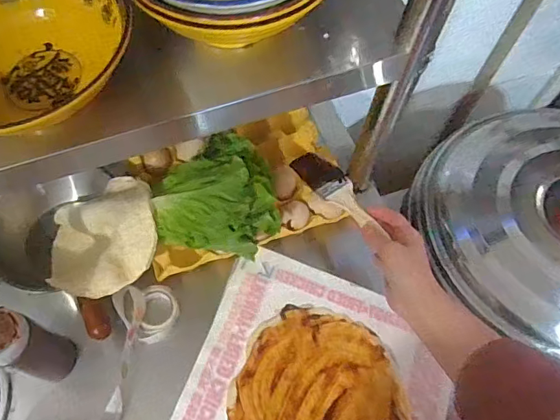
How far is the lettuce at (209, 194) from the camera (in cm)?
55.0
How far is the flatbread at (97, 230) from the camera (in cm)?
57.9
